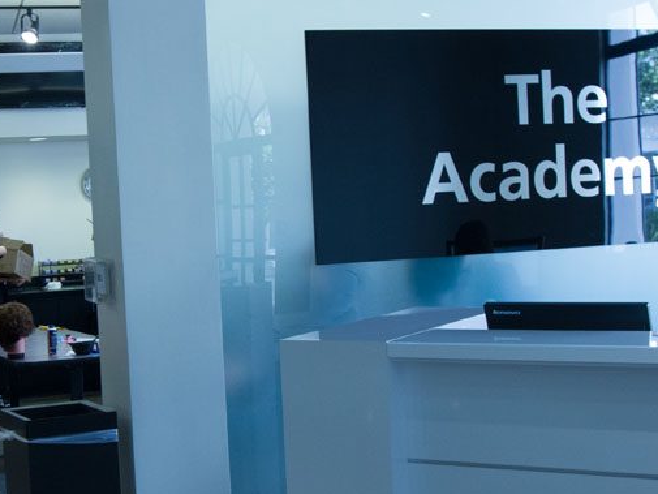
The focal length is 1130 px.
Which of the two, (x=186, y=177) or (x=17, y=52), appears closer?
(x=186, y=177)

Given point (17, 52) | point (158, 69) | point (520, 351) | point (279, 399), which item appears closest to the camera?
point (520, 351)

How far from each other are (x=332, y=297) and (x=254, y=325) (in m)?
0.41

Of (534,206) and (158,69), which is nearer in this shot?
(158,69)

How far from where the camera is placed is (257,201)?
4975mm

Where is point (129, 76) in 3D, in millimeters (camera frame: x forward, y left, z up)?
(4237, 758, 651)

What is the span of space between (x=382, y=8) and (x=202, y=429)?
2.16 meters

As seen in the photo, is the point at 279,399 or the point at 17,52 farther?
the point at 17,52

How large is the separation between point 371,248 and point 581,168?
1.19 meters

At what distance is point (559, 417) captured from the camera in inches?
120

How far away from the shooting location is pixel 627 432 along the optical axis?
9.81 ft

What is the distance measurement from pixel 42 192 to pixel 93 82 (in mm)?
6064

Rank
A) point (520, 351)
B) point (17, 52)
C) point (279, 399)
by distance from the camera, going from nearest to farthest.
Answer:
1. point (520, 351)
2. point (279, 399)
3. point (17, 52)

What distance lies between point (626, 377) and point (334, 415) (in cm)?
76

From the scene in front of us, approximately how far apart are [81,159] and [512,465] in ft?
26.1

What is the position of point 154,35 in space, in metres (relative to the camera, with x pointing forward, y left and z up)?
(4.28, 0.67, 0.81)

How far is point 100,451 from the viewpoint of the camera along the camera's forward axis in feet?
13.5

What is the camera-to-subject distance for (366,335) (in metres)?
3.24

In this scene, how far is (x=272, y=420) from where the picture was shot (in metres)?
5.07

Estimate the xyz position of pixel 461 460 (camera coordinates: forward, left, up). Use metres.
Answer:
(3.16, -0.36, -0.59)

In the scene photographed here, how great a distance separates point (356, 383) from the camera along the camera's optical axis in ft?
10.3

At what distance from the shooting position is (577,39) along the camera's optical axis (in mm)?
5704

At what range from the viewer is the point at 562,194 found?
5653 millimetres
